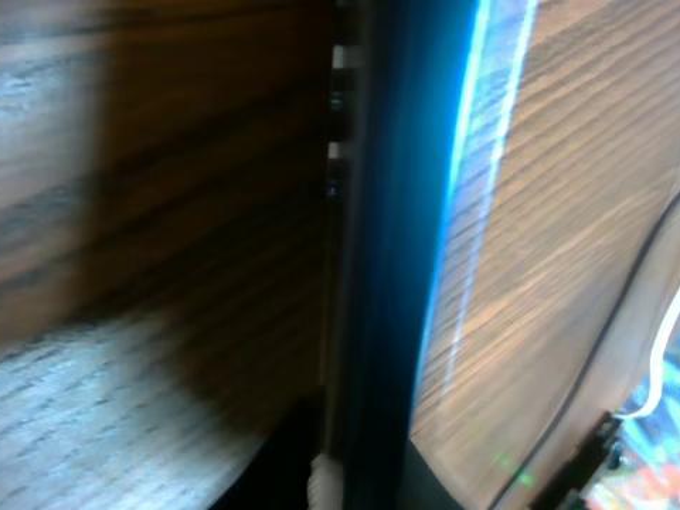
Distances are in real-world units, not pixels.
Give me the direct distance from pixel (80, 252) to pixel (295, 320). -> 0.055 meters
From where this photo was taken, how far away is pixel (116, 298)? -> 0.085 meters
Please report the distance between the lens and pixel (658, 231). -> 0.336 meters
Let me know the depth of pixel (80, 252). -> 0.077 meters
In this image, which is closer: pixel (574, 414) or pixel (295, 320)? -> Pixel (295, 320)
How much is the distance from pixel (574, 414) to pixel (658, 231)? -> 0.187 meters
